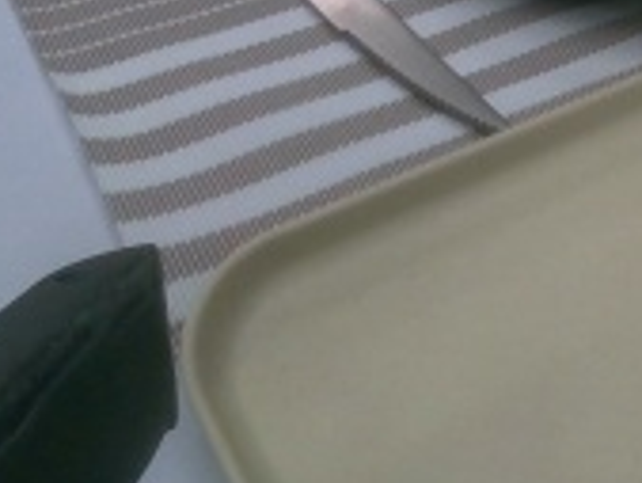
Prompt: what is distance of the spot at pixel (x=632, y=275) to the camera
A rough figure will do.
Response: roughly 0.20 meters

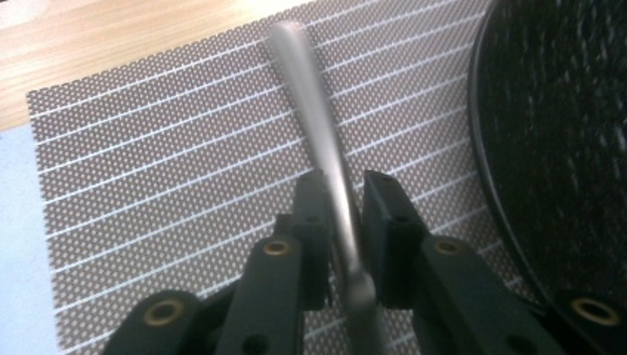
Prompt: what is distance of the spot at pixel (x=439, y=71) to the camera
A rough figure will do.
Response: roughly 0.13 meters

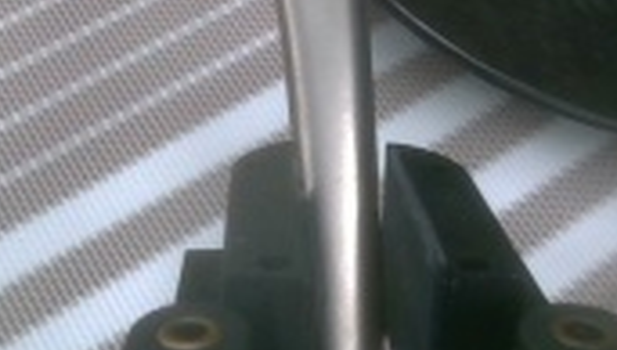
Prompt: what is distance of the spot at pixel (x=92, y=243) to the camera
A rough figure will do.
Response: roughly 0.17 meters

